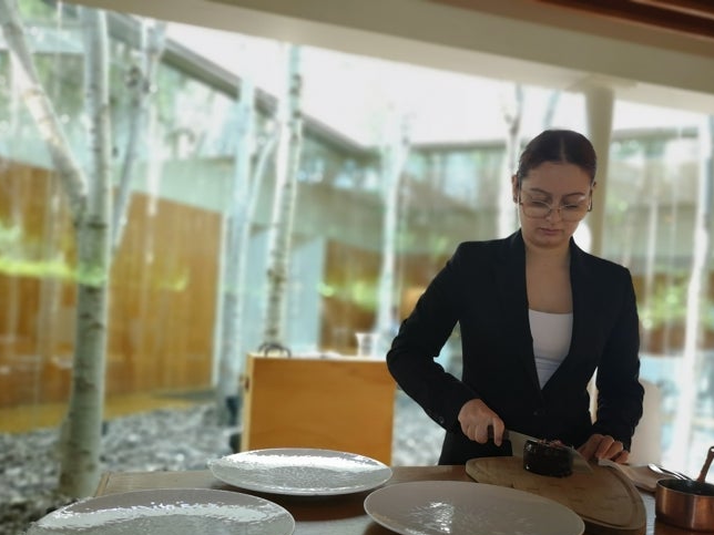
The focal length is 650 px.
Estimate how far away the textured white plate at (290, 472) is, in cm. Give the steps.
Edge pixels: (211, 472), (393, 472)
Real size: about 35.3 cm
Size in pixels = 393 - 211 = 182 px
Depth = focal length * real size / size in pixels = 650 * 35.3 / 182 = 126.1 cm
